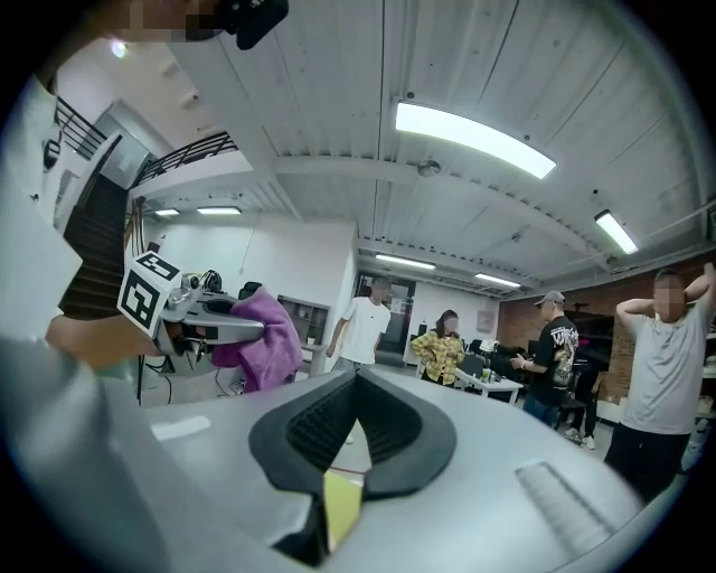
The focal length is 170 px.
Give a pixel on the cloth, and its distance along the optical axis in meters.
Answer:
(265, 343), 0.188 meters

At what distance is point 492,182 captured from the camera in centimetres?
135.9

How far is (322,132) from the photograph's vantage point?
1.275 meters

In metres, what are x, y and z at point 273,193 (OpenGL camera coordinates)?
(-1.361, 1.488, -2.325)

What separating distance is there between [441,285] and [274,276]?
13.294ft

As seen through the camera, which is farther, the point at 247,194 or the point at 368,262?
the point at 368,262

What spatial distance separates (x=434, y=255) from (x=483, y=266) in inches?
47.47

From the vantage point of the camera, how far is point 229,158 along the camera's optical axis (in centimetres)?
167.6

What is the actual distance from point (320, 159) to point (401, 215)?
4.507 ft

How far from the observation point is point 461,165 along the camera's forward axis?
1.306m

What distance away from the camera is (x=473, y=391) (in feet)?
9.013

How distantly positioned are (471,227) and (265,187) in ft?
10.472

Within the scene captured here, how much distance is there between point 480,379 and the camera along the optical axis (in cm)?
155.9

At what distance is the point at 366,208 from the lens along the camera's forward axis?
2436mm

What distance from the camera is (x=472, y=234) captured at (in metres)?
2.393

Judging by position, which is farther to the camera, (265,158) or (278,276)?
(278,276)

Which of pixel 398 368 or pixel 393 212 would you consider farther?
pixel 398 368

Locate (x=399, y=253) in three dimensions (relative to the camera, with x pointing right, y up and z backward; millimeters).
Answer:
(820, 680, -3364)
